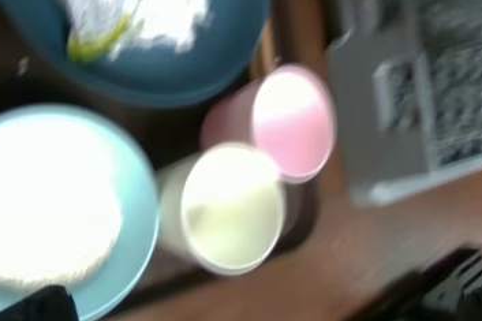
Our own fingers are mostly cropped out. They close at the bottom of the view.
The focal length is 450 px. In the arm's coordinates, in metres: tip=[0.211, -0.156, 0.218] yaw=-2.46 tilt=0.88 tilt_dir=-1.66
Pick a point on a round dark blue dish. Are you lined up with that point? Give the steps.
Round dark blue dish: pixel (160, 78)
Where the gripper would land if it went straight down: (25, 246)
Gap right in the picture: about 0.080 m
Gap up in the picture: about 0.118 m
Picture right, in the arm's axes = (cos(yaw), sin(yaw)) = (cos(-2.46), sin(-2.46)) = (-0.777, -0.630)
Picture up, in the arm's axes = (-sin(yaw), cos(yaw)) = (0.630, -0.777)
Move = gap right * picture right + gap up * picture up = 0.080 * (-0.777, -0.630) + 0.118 * (0.630, -0.777) = (0.012, -0.142) m
Target = tip + move = (0.211, -0.156) + (0.012, -0.142) = (0.223, -0.298) m
Length of the move = sqrt(0.012^2 + (-0.142)^2) = 0.143 m
Lined up (within 0.02 m)? 0.143 >= 0.02, so no
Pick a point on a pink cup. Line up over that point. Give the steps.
Pink cup: pixel (276, 115)
Where the gripper would land if it went straight down: (25, 246)
Gap right in the picture: about 0.138 m
Gap up in the picture: about 0.089 m
Picture right, in the arm's axes = (cos(yaw), sin(yaw)) = (cos(-2.46), sin(-2.46)) = (-0.777, -0.630)
Picture up, in the arm's axes = (-sin(yaw), cos(yaw)) = (0.630, -0.777)
Move = gap right * picture right + gap up * picture up = 0.138 * (-0.777, -0.630) + 0.089 * (0.630, -0.777) = (-0.051, -0.156) m
Target = tip + move = (0.211, -0.156) + (-0.051, -0.156) = (0.160, -0.312) m
Length of the move = sqrt((-0.051)^2 + (-0.156)^2) = 0.164 m
Already lined up (within 0.02 m)? 0.164 >= 0.02, so no
